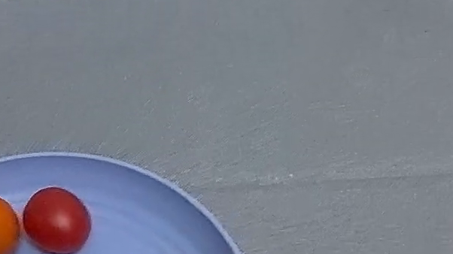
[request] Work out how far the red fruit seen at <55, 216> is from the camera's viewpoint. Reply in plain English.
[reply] Relative to the camera, the red fruit seen at <55, 216> sits at a depth of 0.255 m.
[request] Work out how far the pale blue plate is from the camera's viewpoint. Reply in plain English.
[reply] Relative to the camera, the pale blue plate sits at a depth of 0.269 m.
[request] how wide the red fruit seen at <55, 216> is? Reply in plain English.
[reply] The red fruit seen at <55, 216> is roughly 0.033 m across.
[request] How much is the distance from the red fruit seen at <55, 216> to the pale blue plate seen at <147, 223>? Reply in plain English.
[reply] Measured in 3D, the distance from the red fruit seen at <55, 216> to the pale blue plate seen at <147, 223> is 0.044 m.
